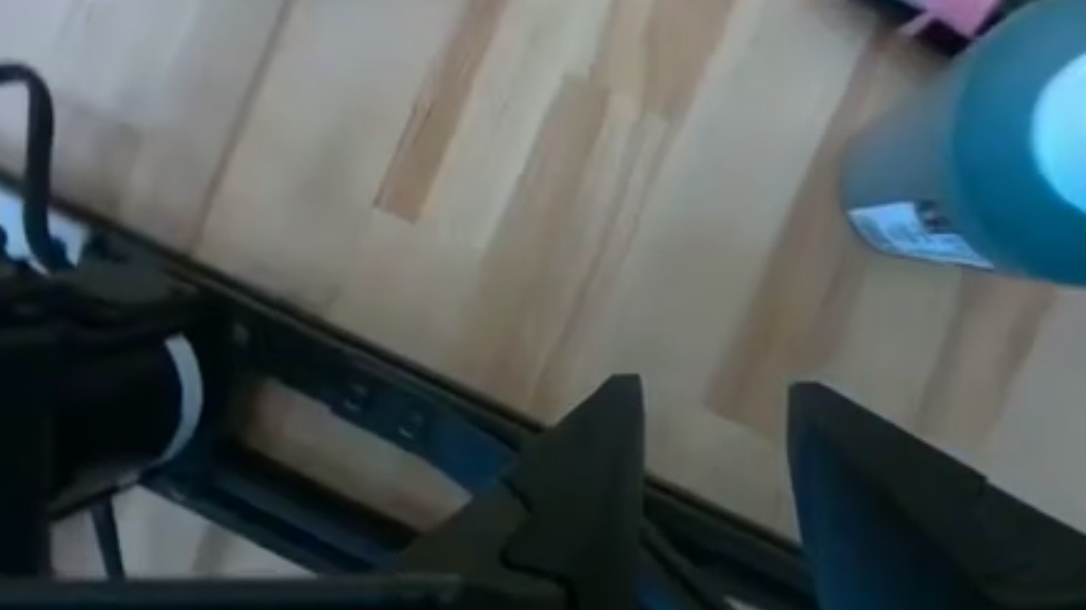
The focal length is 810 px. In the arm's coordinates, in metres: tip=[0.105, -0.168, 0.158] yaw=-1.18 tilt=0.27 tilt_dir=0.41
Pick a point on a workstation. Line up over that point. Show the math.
Workstation: pixel (481, 123)
Spot straight below the gripper: (678, 289)
Offset right in the picture ≈ -0.066 m
Offset up in the picture ≈ 0.058 m
Picture right, in the arm's axes = (cos(yaw), sin(yaw)) = (cos(-1.18), sin(-1.18)) = (0.381, -0.925)
Picture up, in the arm's axes = (-sin(yaw), cos(yaw)) = (0.925, 0.381)
Move = offset right × picture right + offset up × picture up = -0.066 × (0.381, -0.925) + 0.058 × (0.925, 0.381) = (0.029, 0.083) m
Goal = tip + move = (0.105, -0.168) + (0.029, 0.083) = (0.134, -0.085) m
Distance to move = √(0.029² + 0.083²) = 0.088 m
Lined up already (within 0.02 m)? 0.088 ≥ 0.02, so no
